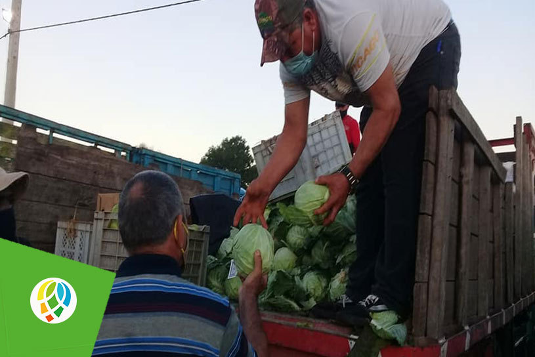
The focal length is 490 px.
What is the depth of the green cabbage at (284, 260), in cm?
329.1
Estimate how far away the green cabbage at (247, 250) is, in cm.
251.6
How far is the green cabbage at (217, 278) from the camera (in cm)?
372.2
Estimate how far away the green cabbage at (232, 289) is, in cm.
335.2
